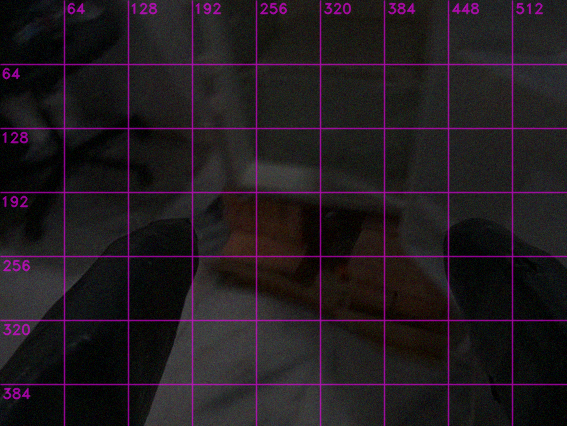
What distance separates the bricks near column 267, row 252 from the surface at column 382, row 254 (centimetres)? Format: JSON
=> {"answer_cm": 29.8}
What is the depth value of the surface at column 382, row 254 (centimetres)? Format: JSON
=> {"answer_cm": 78.6}
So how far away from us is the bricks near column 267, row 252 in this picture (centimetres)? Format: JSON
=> {"answer_cm": 96.3}
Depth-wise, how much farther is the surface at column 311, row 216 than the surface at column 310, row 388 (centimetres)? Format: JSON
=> {"answer_cm": 16.7}
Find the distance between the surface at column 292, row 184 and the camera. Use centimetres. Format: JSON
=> {"answer_cm": 87.0}
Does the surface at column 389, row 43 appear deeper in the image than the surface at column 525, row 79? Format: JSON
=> {"answer": true}
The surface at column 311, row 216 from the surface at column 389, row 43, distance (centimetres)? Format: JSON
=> {"answer_cm": 41.9}
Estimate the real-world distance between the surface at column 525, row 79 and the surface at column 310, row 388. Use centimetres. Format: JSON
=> {"answer_cm": 66.9}
